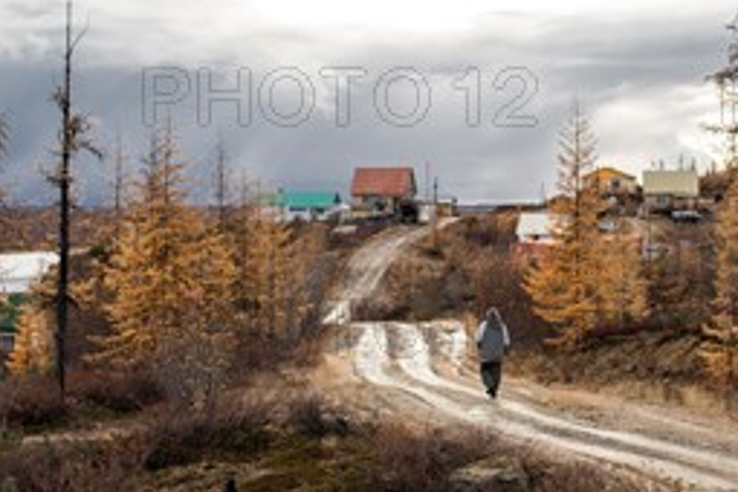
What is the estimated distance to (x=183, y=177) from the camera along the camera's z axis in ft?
136

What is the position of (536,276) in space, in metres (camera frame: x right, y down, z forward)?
(6.96, 1.25, 39.66)

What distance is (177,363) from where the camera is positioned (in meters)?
27.2

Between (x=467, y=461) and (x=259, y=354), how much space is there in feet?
77.8

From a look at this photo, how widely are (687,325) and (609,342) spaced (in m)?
3.00

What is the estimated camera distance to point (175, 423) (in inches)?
811

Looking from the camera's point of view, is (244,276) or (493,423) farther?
(244,276)

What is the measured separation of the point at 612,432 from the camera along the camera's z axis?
20129mm

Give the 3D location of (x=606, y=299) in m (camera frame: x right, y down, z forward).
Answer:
(10.89, 2.44, 43.88)

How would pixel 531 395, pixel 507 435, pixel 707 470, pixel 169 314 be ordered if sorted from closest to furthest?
pixel 707 470
pixel 507 435
pixel 531 395
pixel 169 314

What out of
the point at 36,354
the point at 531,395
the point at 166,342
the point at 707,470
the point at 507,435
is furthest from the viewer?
the point at 36,354

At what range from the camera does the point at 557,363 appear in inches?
1306

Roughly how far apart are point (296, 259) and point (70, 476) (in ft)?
149

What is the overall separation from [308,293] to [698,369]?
38118 mm

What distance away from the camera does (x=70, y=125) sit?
1296 inches

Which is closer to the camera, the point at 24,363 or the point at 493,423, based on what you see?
the point at 493,423

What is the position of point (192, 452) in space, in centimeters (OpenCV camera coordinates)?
(-345, 406, 1963)

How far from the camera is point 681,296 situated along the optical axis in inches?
2696

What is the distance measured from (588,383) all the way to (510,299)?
26.7 m

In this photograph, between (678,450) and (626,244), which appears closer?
(678,450)

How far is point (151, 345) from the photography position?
39273mm

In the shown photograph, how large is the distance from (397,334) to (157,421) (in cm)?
2492

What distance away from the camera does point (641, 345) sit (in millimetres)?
31640
